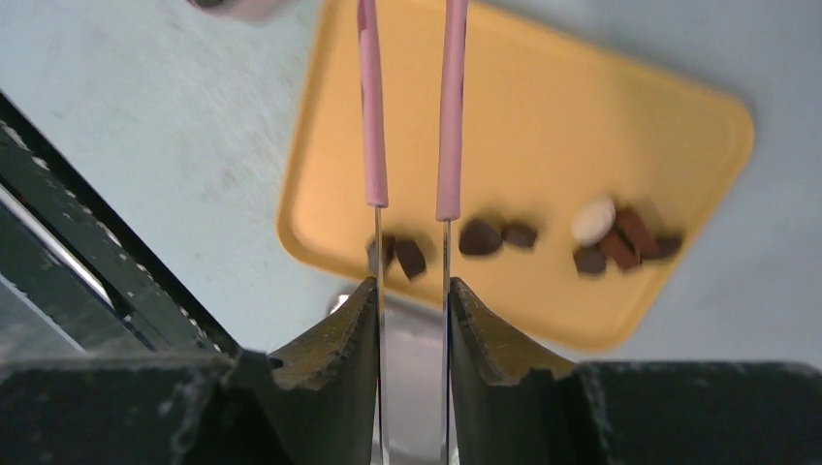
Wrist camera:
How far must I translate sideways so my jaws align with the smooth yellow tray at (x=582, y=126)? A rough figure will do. Best guess: 5 inches to the right.
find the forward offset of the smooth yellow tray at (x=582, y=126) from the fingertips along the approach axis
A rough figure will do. About 7 inches, forward only.
